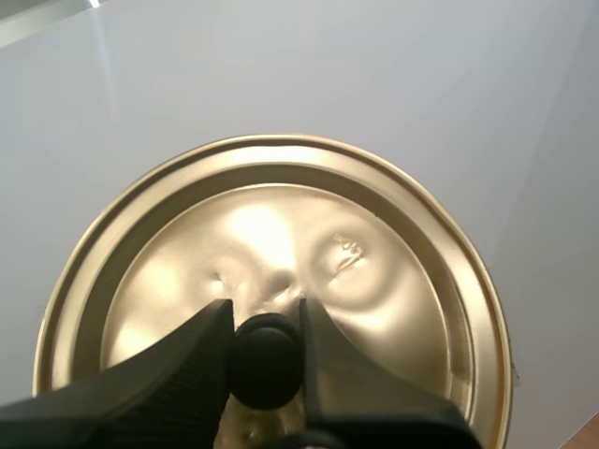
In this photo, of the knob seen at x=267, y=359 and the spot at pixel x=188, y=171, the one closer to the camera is the knob seen at x=267, y=359.
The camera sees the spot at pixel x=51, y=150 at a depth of 44.4 centimetres.
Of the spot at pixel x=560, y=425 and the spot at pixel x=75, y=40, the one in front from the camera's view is the spot at pixel x=75, y=40.
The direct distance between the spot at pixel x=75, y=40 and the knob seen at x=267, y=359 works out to 53.2 centimetres.
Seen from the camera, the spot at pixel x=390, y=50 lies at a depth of 49.8 centimetres.
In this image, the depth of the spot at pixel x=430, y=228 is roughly 13.7 centimetres.
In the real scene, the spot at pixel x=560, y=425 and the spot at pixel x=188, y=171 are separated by 68.4 centimetres, point to point.
